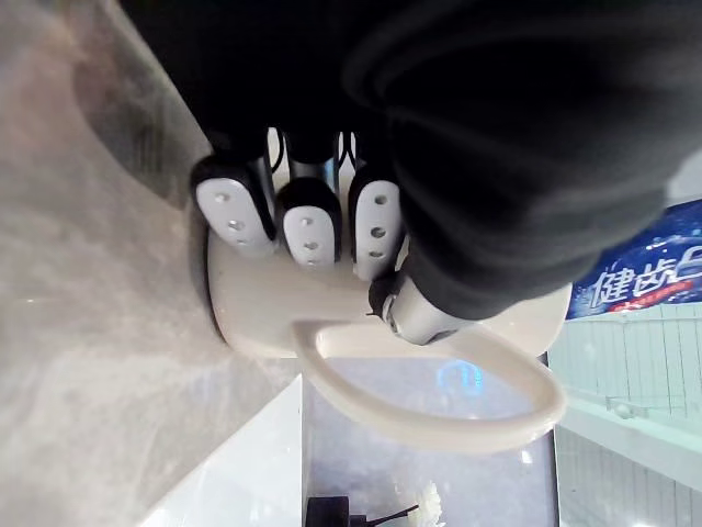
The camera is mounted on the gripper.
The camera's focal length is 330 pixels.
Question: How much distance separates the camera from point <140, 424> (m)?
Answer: about 0.110 m

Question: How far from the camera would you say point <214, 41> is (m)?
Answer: about 0.060 m

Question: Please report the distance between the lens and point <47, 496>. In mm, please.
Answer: about 79 mm

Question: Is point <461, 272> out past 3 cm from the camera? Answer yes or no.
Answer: yes

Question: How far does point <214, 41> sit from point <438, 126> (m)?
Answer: about 0.043 m

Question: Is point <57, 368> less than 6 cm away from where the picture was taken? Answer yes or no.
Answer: no

